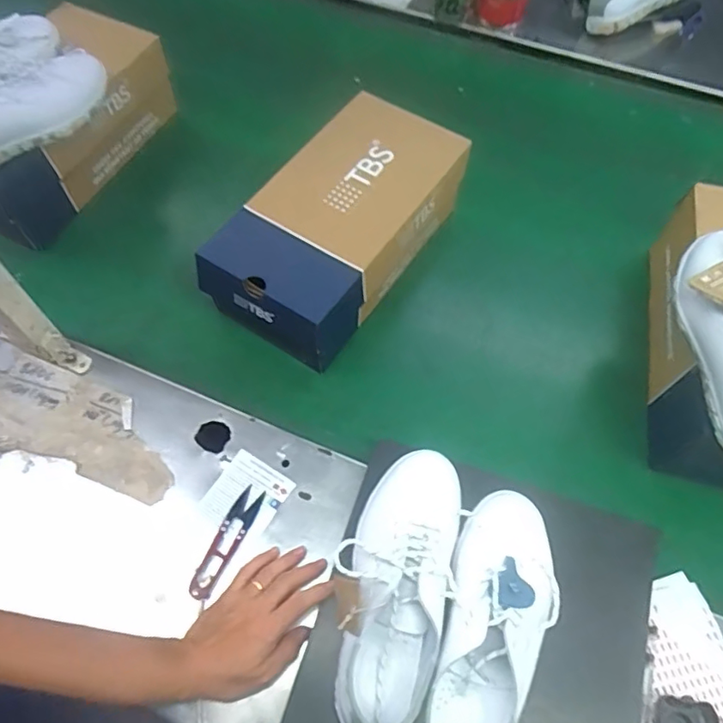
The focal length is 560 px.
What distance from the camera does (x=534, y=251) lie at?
80.3 cm

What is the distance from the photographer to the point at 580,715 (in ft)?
1.619

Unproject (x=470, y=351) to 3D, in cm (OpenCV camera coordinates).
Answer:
(14.0, -1.3, 72.2)

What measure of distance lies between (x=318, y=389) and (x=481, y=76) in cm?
63.3

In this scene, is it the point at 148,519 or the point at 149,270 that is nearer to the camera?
the point at 148,519

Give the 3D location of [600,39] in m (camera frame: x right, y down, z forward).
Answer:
(0.430, -0.579, 1.011)

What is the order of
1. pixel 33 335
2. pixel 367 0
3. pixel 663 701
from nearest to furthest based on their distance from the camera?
pixel 663 701 → pixel 33 335 → pixel 367 0

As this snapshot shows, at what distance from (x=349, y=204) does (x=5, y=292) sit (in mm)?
377

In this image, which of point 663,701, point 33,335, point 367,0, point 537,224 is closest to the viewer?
point 663,701

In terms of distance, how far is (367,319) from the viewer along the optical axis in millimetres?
720

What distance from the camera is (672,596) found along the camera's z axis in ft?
1.862

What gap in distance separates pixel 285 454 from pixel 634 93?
843mm

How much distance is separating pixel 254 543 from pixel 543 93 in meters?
0.846

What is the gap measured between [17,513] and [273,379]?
31.0 centimetres

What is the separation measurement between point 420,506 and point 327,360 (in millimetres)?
229

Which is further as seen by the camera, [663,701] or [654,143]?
[654,143]

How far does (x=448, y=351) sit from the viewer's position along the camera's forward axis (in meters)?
0.721

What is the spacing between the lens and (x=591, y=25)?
970 mm

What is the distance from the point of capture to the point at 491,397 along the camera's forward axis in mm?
697

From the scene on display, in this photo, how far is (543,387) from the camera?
0.704 meters

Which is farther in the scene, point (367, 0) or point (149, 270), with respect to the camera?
point (367, 0)

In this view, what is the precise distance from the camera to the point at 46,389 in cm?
66.5

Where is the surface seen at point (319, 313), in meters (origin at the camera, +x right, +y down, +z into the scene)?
(-0.043, -0.050, 0.586)
